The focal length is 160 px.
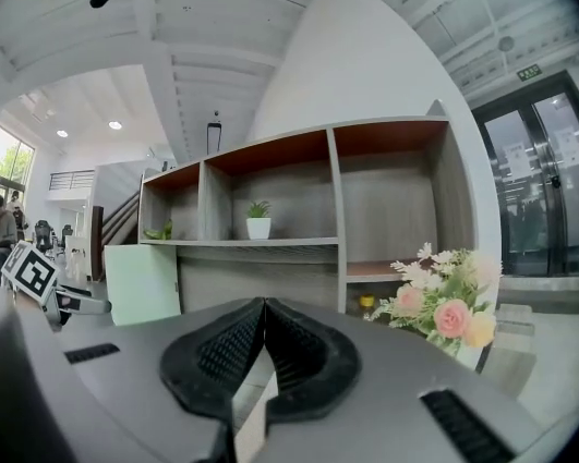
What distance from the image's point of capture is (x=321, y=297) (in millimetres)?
405

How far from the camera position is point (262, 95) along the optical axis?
1.690m

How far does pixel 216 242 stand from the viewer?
1.100 feet

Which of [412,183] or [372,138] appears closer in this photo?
[372,138]

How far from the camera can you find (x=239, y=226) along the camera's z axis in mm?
473

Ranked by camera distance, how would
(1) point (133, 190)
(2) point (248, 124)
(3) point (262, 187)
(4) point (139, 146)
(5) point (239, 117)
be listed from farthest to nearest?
(4) point (139, 146) > (1) point (133, 190) > (2) point (248, 124) > (5) point (239, 117) > (3) point (262, 187)

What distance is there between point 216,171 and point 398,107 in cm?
59.8

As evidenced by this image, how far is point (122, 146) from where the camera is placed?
9.069 ft

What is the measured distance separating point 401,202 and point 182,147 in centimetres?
343.1

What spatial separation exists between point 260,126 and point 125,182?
339.7 centimetres

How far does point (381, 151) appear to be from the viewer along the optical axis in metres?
0.361

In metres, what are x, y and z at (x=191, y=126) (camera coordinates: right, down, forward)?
(-1.547, -1.687, 2.043)

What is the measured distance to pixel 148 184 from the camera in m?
0.439

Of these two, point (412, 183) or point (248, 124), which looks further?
point (248, 124)

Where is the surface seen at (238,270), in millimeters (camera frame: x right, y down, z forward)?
(-150, 118, 465)

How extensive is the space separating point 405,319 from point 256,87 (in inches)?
94.78

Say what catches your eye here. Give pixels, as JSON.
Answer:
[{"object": "beige panel", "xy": [251, 440]}]

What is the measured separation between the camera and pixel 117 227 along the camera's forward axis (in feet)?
7.376
